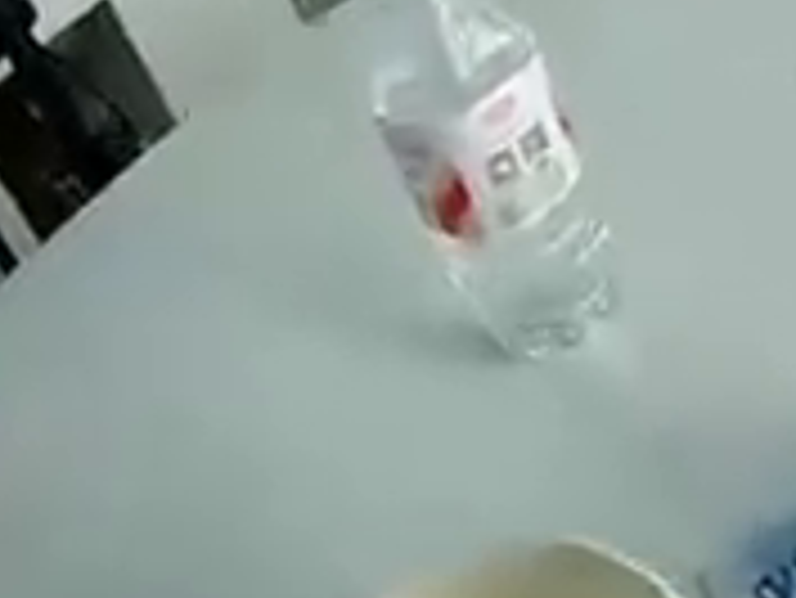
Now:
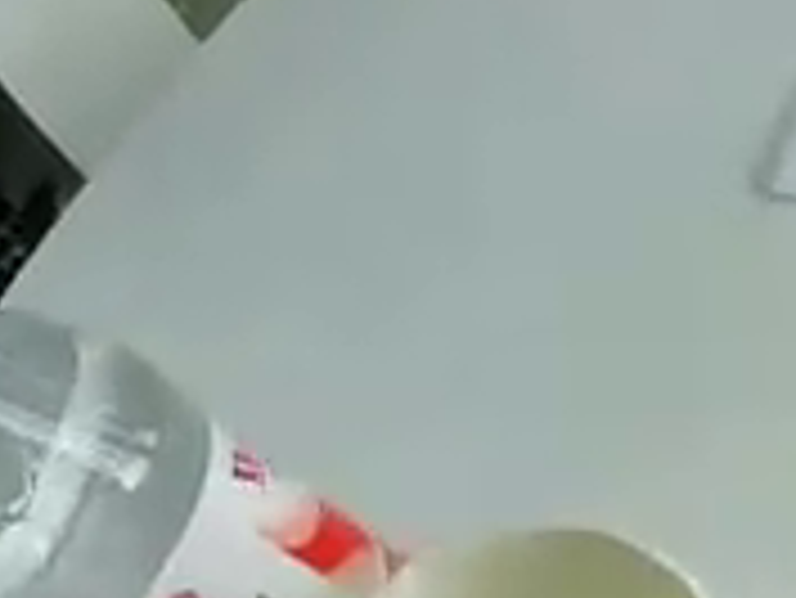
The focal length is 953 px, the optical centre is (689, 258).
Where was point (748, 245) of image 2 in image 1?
[788, 115]
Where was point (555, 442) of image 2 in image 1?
[648, 203]
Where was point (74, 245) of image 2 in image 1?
[252, 95]
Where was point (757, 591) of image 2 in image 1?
[767, 275]
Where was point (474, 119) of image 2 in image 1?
[608, 39]
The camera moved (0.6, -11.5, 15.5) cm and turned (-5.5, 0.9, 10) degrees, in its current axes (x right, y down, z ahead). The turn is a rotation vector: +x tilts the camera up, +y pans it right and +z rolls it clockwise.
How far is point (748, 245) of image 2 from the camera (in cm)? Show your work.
Same point in image 1: (788, 115)
Lens distortion: small
Without the rotation = (788, 115) rotated by (5.5, -0.9, -10) degrees = (740, 6)
Shift in y = 6 - 245 = -239 px
Pixels from centre = 6 - 258 = -252 px
Depth = (focal length * move down - pixels from centre * move ahead) / shift = (953 * (-11.5) - (-252) * 15.5) / (-239) = (-10959.5 - (-3906)) / (-239) = -7053.5 / (-239) = 29.5 cm
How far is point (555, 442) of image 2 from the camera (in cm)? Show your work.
Same point in image 1: (648, 203)
Lens distortion: small
Without the rotation = (648, 203) rotated by (5.5, -0.9, -10) degrees = (616, 120)
Shift in y = 120 - 442 = -322 px
Pixels from centre = 120 - 258 = -138 px
Depth = (focal length * move down - pixels from centre * move ahead) / shift = (953 * (-11.5) - (-138) * 15.5) / (-322) = (-10959.5 - (-2139)) / (-322) = -8820.5 / (-322) = 27.4 cm
